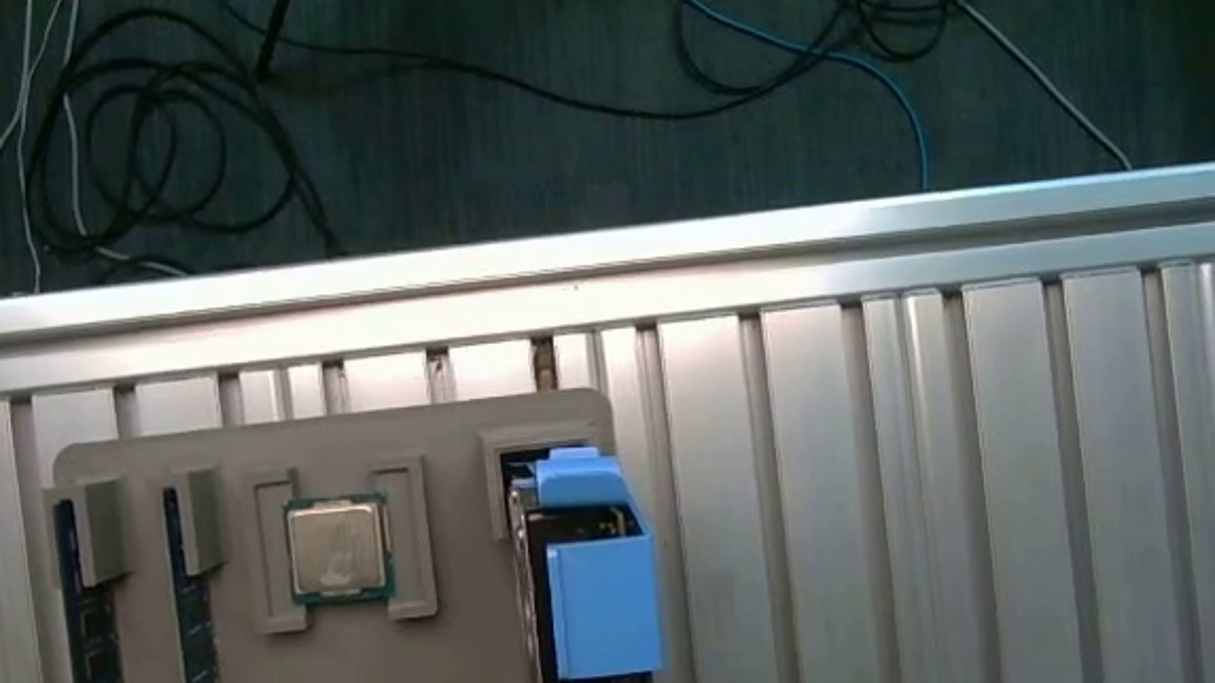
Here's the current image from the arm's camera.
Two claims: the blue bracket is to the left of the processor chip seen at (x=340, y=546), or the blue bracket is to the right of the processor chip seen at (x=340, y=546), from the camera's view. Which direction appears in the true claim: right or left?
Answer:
Right
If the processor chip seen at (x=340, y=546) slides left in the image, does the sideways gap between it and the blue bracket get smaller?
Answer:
No
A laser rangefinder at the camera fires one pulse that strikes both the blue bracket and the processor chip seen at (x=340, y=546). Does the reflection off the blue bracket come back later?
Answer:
No
